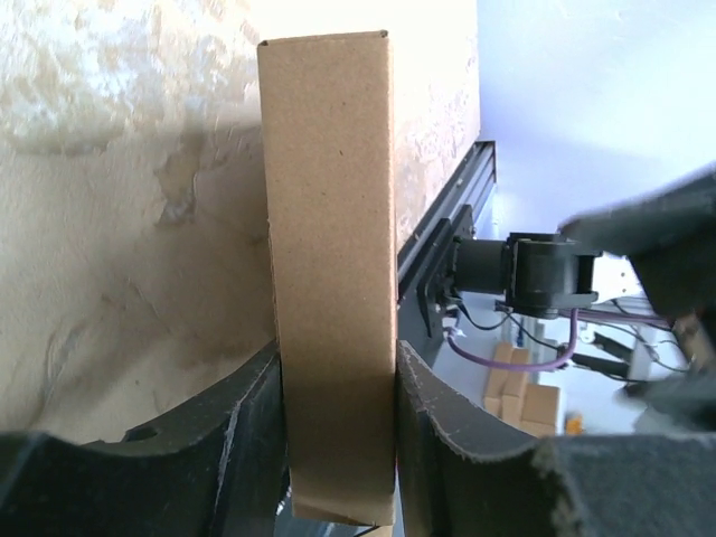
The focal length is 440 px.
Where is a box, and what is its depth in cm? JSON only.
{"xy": [327, 84], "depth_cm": 9.5}
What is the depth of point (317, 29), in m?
0.250
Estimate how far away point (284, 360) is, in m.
0.116
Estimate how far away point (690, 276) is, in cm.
22.3
